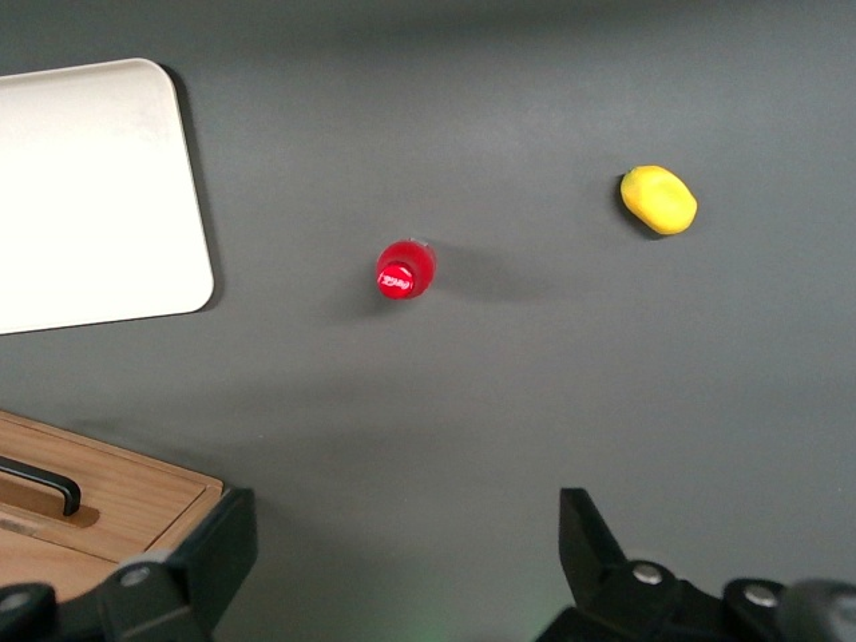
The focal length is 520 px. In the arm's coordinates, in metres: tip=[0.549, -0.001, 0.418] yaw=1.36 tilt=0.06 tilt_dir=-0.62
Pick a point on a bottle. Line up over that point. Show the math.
Bottle: at (405, 270)
Spot straight below the gripper: (435, 301)
Error right in the image ≈ -0.018 m
Error up in the image ≈ 0.048 m
Image right, in the arm's axes = (cos(yaw), sin(yaw)) = (cos(1.36), sin(1.36)) = (0.209, 0.978)
Image up, in the arm's axes = (-sin(yaw), cos(yaw)) = (-0.978, 0.209)
Move = error right · image right + error up · image up = -0.018 · (0.209, 0.978) + 0.048 · (-0.978, 0.209) = (-0.051, -0.008) m
Target = tip + move = (0.549, -0.001) + (-0.051, -0.008) = (0.498, -0.009) m
Distance to move = √((-0.051)² + (-0.008)²) = 0.052 m
Lined up already (within 0.02 m)? 0.052 ≥ 0.02, so no
